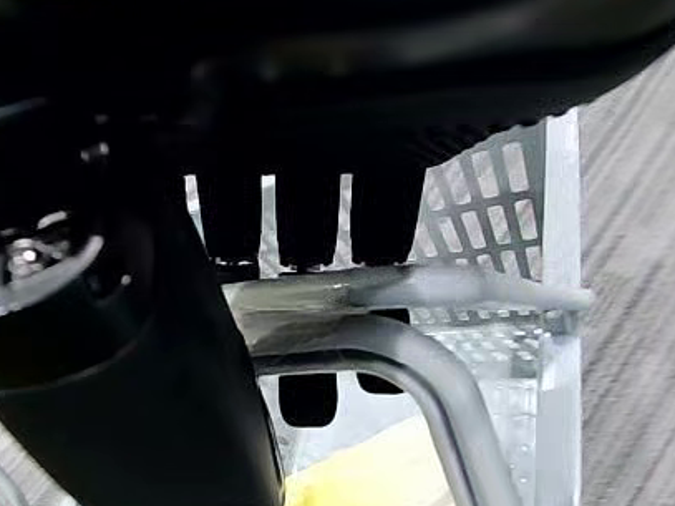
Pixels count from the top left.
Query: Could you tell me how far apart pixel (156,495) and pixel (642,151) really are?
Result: 35.2 inches.
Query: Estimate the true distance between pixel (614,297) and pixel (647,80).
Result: 15.9 inches.
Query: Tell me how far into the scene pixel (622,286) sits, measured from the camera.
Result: 27.1 inches.
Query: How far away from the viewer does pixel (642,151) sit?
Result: 32.0 inches.
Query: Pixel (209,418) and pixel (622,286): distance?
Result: 28.8 inches.
